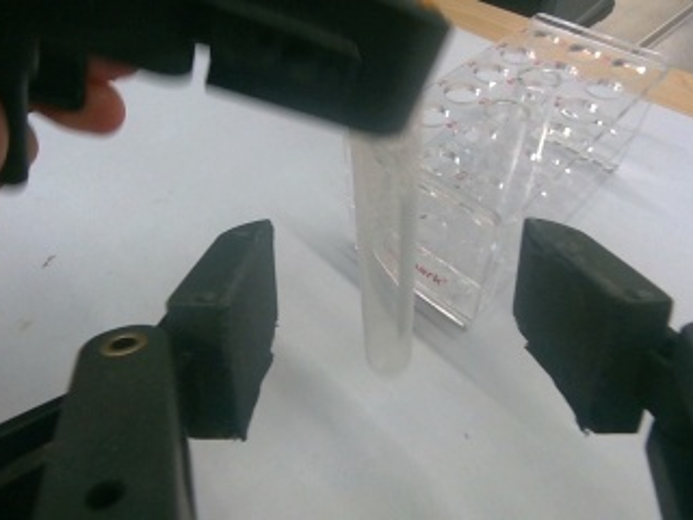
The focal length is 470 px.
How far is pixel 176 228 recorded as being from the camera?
0.272 meters

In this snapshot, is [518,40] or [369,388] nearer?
[369,388]

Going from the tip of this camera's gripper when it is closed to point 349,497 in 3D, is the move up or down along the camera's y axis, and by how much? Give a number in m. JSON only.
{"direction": "down", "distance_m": 0.084}

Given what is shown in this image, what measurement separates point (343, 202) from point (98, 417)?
0.759 feet

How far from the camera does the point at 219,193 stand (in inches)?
11.37

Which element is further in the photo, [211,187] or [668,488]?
[211,187]

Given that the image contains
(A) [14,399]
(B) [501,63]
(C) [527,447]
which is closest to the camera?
(C) [527,447]

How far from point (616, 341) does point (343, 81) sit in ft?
0.204

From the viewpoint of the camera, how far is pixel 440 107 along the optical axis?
21.8 centimetres

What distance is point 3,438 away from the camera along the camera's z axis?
65mm

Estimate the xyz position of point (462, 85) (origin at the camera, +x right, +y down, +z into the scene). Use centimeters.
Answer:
(5.7, -8.6, 22.9)

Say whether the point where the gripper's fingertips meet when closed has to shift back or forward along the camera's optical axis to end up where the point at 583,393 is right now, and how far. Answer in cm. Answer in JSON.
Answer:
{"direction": "back", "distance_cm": 3.2}

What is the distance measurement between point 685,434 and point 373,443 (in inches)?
5.55

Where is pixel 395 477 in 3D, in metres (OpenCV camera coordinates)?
(0.019, 0.085, 0.182)

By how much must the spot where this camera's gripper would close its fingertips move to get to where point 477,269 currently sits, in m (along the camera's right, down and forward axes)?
(0.041, -0.002, 0.078)

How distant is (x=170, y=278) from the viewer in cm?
25.0

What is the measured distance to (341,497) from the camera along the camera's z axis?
0.588ft

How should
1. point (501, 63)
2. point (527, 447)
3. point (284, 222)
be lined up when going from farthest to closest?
point (284, 222) > point (501, 63) > point (527, 447)

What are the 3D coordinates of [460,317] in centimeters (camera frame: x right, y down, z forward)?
(5.4, 2.7, 22.1)

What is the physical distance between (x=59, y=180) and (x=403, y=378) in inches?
9.81

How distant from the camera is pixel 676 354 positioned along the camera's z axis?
68 mm

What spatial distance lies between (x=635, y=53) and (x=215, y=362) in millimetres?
266

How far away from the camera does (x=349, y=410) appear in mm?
200

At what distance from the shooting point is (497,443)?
188mm

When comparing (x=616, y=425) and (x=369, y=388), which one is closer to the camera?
(x=616, y=425)

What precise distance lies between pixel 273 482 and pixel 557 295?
143 mm

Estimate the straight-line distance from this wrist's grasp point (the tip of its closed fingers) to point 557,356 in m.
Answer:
0.038
